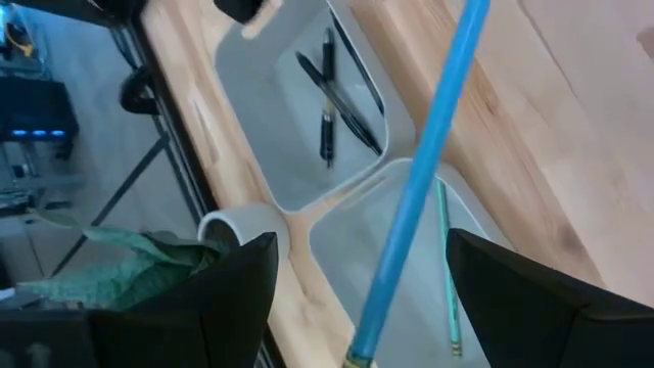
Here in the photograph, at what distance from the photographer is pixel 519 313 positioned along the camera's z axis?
71mm

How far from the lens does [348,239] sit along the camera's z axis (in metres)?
0.34

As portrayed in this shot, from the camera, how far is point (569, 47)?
24.0cm

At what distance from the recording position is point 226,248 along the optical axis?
386mm

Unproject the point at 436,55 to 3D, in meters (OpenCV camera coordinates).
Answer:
(0.095, -0.118, 0.294)

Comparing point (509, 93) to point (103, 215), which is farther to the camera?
point (103, 215)

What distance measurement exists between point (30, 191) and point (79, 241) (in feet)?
1.93

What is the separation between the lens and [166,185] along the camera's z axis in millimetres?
2079

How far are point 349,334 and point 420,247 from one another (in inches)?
5.98

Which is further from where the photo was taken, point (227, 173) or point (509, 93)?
point (227, 173)

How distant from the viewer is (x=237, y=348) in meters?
0.07

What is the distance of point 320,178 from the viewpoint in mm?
376

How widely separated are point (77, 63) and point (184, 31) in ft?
9.05

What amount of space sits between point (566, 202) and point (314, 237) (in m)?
0.21

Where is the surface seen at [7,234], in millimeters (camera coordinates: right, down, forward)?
(-4247, 619, 4319)

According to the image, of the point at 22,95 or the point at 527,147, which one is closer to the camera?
the point at 527,147

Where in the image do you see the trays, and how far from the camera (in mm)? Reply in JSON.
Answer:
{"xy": [255, 102], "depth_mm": 362}

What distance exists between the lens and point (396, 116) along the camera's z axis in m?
0.28
